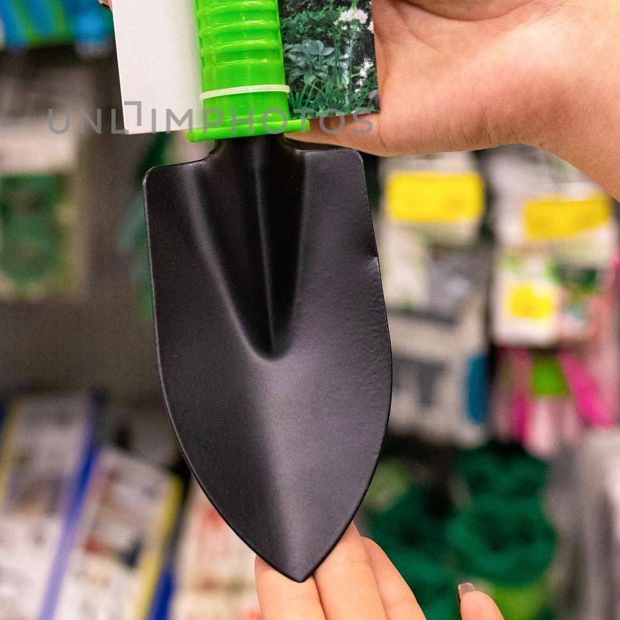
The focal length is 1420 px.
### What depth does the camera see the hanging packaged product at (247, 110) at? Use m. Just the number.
0.514

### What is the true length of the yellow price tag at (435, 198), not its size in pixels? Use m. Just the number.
0.057

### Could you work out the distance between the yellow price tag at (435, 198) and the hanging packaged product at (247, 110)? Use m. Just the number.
0.314

